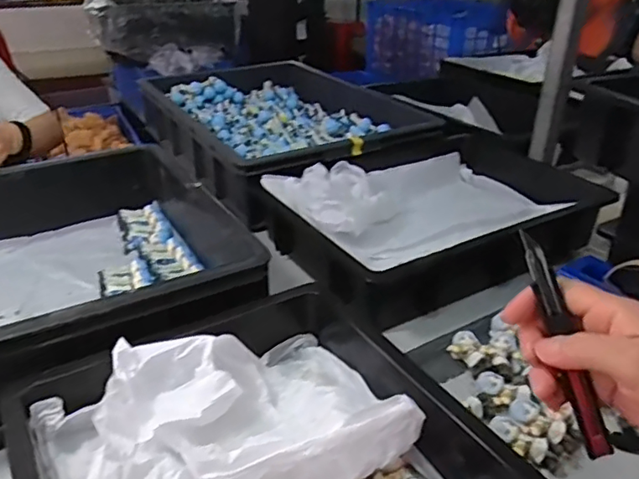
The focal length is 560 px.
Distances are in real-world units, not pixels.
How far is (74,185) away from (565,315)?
0.687 metres

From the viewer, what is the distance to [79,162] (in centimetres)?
78.6

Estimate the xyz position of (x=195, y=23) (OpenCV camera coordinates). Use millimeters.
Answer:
(-441, -773, 1982)

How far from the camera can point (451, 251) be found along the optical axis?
2.149 feet

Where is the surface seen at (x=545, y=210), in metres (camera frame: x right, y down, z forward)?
(0.327, -0.042, 0.805)

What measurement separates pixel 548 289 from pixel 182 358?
29.2 centimetres

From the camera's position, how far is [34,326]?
47.4cm

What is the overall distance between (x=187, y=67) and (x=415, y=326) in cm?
161.6

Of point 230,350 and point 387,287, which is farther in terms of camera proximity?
point 387,287

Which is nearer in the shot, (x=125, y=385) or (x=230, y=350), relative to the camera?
(x=125, y=385)

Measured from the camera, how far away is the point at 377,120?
1032mm

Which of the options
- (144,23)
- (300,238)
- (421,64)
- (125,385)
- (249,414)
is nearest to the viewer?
(125,385)

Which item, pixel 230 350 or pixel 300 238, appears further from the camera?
pixel 300 238

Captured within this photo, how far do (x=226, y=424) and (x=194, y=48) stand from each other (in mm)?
1767

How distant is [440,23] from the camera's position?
2.065m

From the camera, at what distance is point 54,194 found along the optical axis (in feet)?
2.563

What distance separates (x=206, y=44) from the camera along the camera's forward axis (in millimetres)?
2054

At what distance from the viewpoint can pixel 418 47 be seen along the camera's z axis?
86.56 inches

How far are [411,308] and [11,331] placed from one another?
408mm

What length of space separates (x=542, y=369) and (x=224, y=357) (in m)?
0.270

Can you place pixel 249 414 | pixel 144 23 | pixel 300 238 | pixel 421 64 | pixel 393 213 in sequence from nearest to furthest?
1. pixel 249 414
2. pixel 300 238
3. pixel 393 213
4. pixel 144 23
5. pixel 421 64

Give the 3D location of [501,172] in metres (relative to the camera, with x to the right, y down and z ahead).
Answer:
(0.296, -0.109, 0.906)

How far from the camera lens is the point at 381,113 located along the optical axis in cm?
102.7
